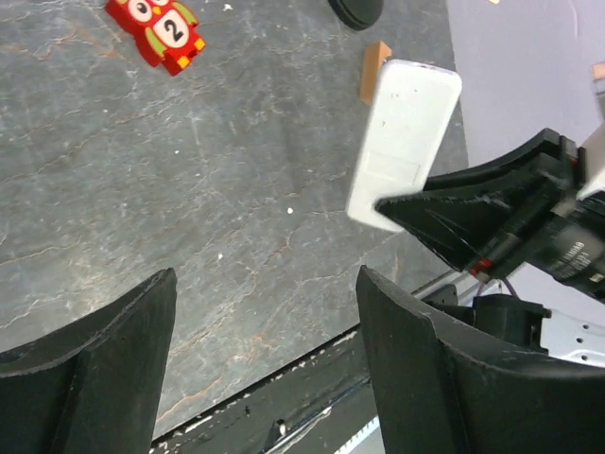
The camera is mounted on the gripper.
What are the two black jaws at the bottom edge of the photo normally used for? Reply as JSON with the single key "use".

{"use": "gripping and holding objects"}

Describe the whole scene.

A camera looks down at a grey, stone-patterned surface, with two black gripper jaws at the bottom of the view. On the right, another black gripper is at a white, rounded, rectangular object that looks like the back of a remote control. A red and yellow item lies at the upper left, and a light brown block and part of a black rounded object are near the top right.

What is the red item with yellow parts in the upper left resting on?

It is resting on a grey, stone-patterned surface.

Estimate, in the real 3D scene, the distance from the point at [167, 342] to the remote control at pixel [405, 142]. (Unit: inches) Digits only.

8.7

